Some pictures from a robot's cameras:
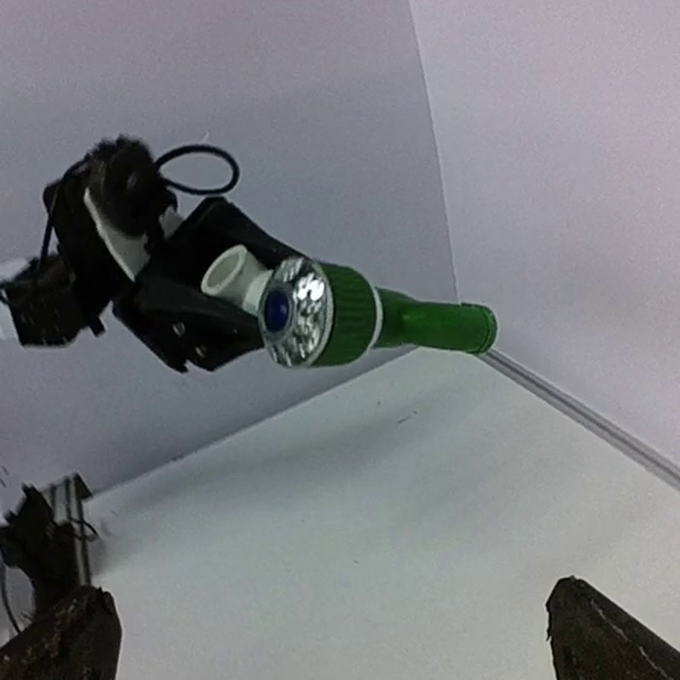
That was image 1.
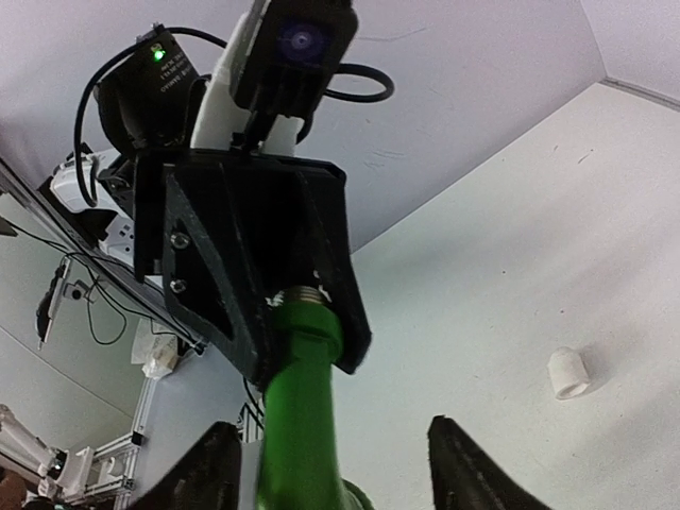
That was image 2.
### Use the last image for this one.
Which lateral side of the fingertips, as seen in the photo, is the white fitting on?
right

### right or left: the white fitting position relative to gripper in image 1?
left

